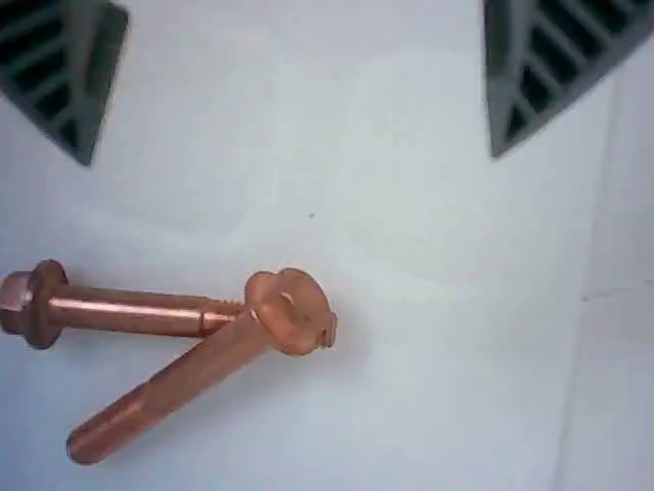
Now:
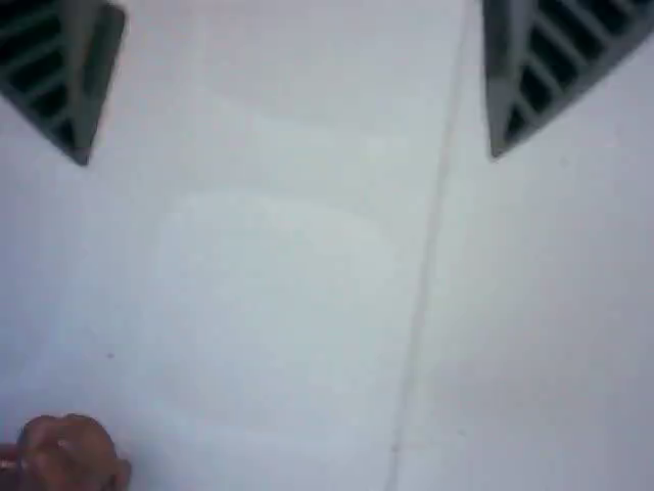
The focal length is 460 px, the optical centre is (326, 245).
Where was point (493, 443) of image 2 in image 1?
out of view
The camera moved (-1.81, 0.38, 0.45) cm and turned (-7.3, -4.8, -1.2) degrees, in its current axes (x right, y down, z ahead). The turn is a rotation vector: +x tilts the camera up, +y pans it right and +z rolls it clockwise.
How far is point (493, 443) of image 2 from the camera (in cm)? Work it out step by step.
Match in image 1: out of view, so can't triangulate
Depth by eye ≈ 23.2 cm
